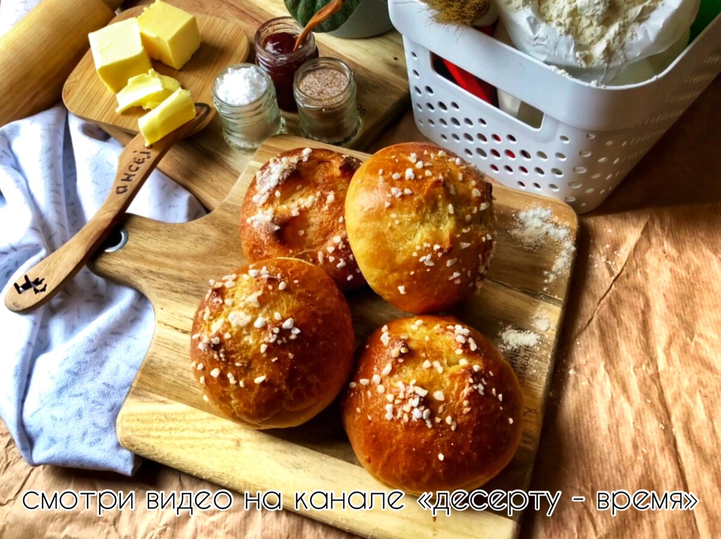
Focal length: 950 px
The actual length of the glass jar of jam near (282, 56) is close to 0.063 m.
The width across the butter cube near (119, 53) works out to 0.037 m.
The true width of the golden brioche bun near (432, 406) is 0.093 m.
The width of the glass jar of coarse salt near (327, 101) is 0.038 m.
